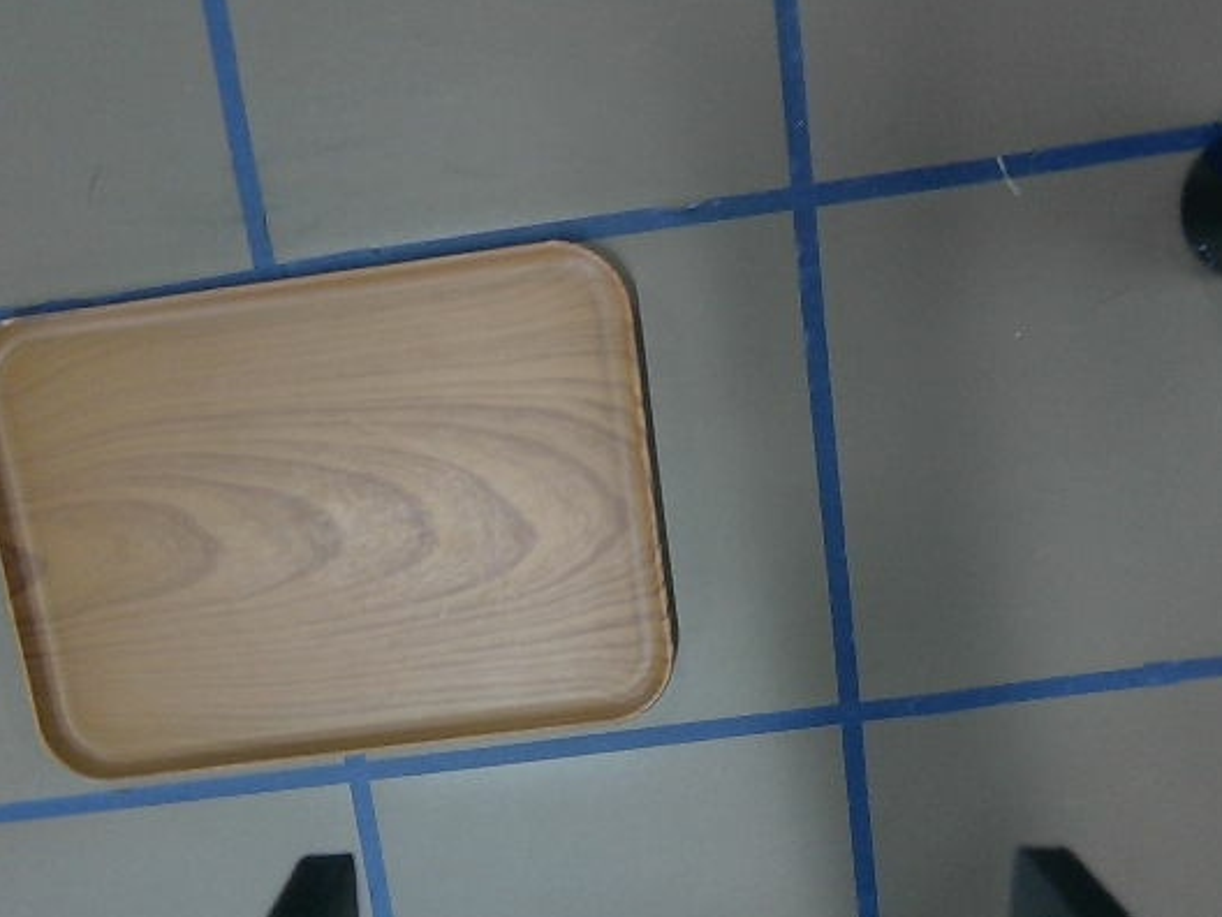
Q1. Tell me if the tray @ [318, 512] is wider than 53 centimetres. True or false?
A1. false

